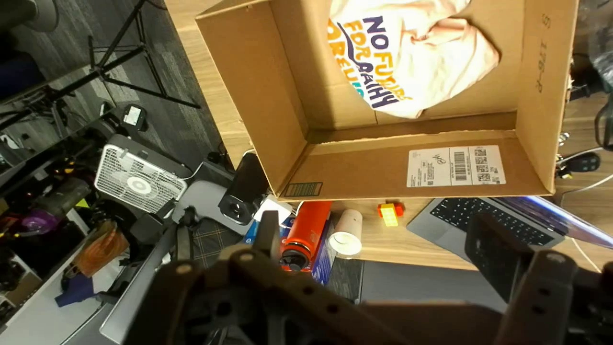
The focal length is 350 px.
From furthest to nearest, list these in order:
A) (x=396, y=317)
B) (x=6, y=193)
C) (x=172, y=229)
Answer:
(x=6, y=193)
(x=172, y=229)
(x=396, y=317)

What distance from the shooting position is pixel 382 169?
0.659 metres

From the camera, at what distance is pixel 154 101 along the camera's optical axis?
1971mm

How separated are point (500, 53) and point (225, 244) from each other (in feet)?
4.238

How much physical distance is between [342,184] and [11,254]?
101.81 inches

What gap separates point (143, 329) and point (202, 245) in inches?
61.57

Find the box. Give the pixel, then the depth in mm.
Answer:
[359, 165], 689 mm

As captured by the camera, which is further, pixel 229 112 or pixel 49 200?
pixel 49 200

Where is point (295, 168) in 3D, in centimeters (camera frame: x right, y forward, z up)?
(-2.7, 74.3, 1.3)

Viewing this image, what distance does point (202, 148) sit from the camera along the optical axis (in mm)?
2103

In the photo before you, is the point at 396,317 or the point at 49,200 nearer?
the point at 396,317

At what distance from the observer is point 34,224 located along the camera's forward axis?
2.062 metres

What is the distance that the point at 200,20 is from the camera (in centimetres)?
50.6

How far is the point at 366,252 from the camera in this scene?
1.117 m

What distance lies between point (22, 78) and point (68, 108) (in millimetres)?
376

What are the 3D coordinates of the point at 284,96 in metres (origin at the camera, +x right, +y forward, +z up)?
(-0.050, 0.739, 0.165)

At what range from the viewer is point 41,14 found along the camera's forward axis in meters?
1.802

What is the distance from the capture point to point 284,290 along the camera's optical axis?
0.298 feet

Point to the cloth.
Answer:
(425,71)
